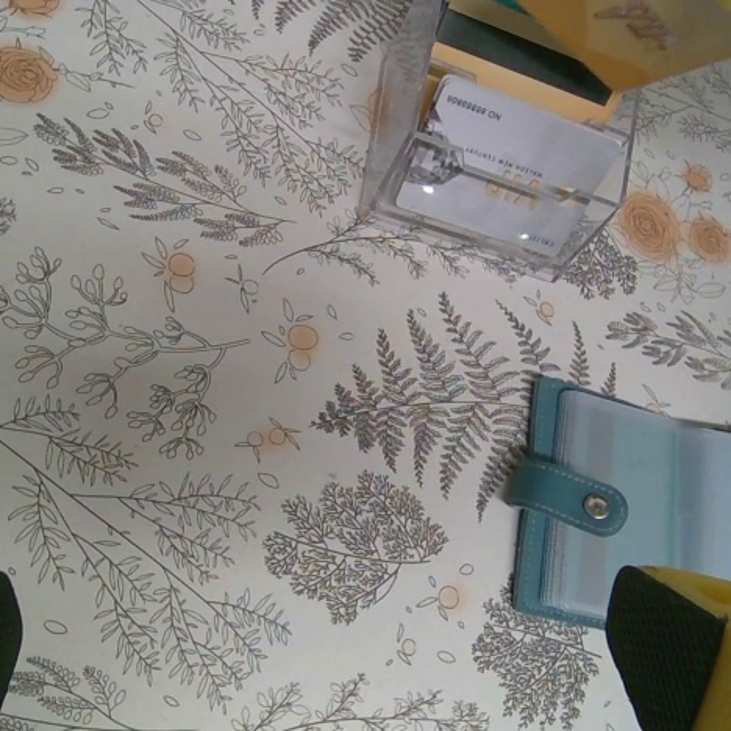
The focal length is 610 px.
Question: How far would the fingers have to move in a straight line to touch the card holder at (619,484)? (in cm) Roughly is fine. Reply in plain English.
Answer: Estimated at 22 cm.

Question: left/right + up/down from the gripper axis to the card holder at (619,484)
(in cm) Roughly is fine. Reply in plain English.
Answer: It's 14 cm to the right and 9 cm down in the gripper's frame.

